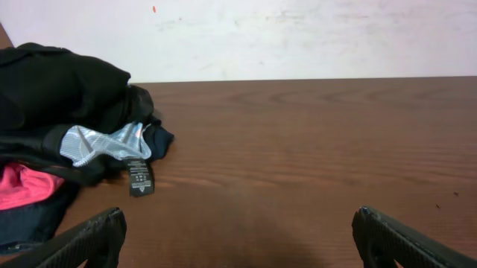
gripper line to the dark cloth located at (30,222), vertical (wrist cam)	Down: 12.1 centimetres
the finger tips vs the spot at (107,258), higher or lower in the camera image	Higher
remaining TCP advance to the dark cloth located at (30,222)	11.3 centimetres
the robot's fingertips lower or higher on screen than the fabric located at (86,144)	Lower
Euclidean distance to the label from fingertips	24.2 centimetres
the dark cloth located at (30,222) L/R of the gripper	Left
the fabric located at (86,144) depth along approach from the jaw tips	17.4 centimetres
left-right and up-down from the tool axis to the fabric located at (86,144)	Left: 17.8 centimetres, down: 6.1 centimetres
